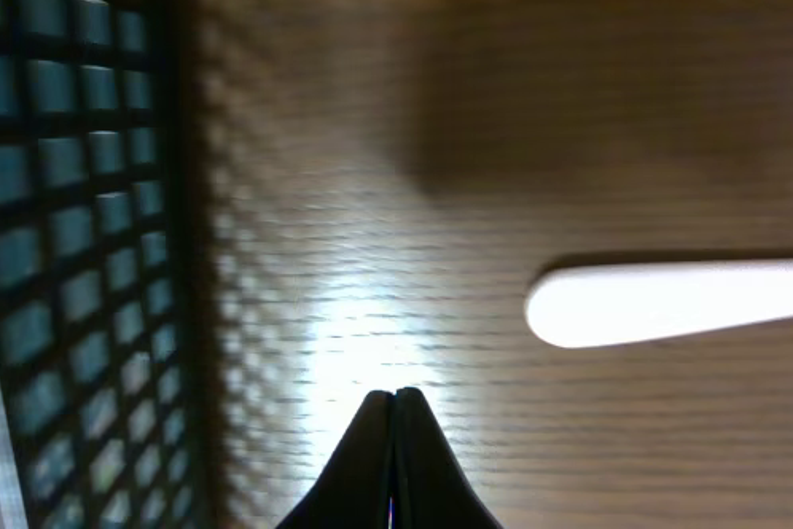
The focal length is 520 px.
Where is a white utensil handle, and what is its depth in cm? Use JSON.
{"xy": [626, 303], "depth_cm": 14.2}
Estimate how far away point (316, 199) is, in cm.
14.3
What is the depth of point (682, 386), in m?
0.15
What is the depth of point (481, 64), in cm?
13.1
